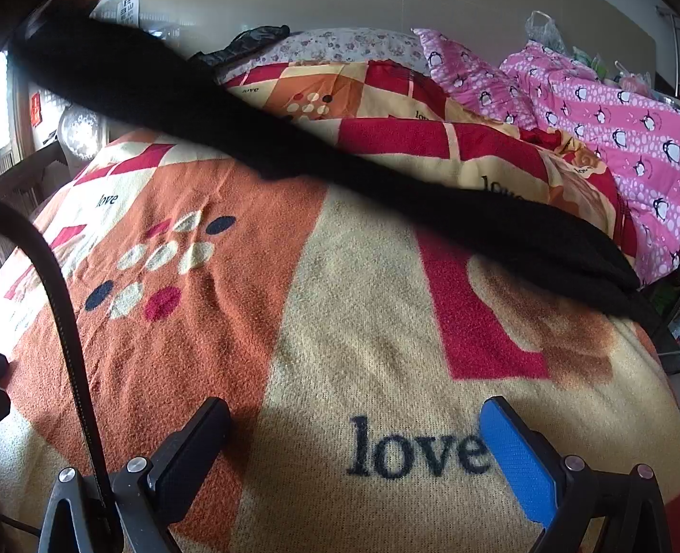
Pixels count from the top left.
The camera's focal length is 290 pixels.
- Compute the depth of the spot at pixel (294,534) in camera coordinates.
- 68 millimetres
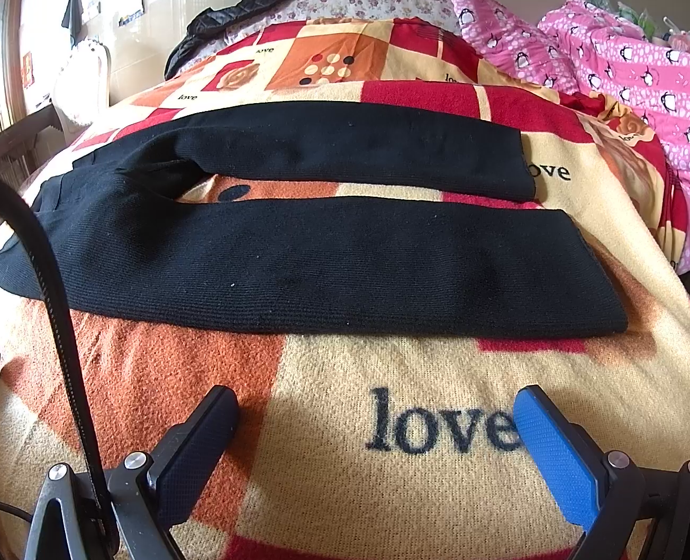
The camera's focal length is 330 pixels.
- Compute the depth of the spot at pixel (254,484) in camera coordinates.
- 88 millimetres
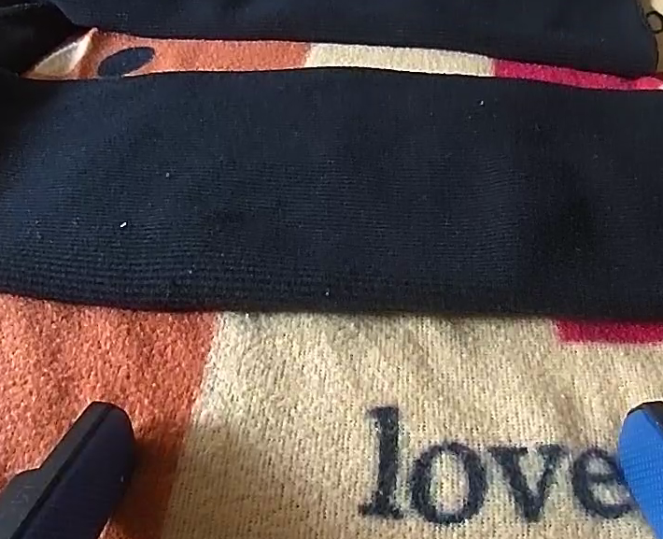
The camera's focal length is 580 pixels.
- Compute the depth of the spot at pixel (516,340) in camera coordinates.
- 126 millimetres
